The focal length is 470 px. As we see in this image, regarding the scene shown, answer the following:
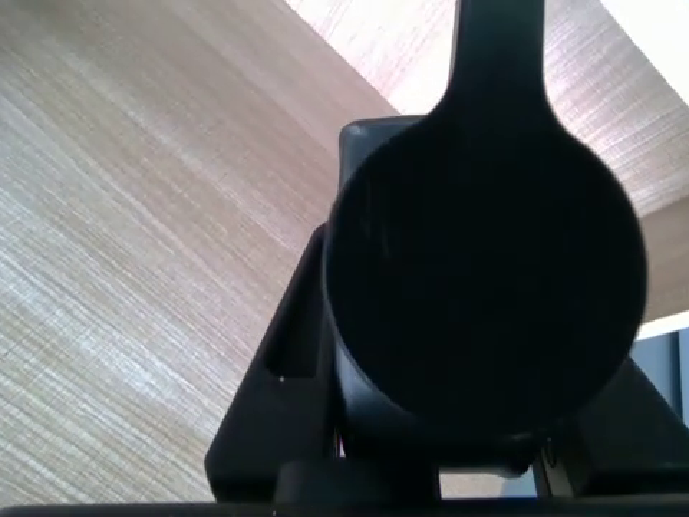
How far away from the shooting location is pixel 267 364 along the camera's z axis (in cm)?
8.6

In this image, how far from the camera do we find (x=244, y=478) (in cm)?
6.7

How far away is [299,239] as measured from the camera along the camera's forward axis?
325 mm

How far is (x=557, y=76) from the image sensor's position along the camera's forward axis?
388mm

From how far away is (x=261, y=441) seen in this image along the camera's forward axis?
0.236 ft

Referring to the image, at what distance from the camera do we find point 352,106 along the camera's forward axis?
404 millimetres

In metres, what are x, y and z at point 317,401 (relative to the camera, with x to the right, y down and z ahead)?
(-0.004, 0.024, 0.078)

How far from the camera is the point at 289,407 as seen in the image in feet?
0.254

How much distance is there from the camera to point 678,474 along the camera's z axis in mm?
64

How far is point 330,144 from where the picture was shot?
1.230 ft

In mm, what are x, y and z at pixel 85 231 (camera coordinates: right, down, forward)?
(-140, -15, 262)

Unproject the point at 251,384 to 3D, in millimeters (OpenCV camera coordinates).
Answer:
(-16, 22, 82)
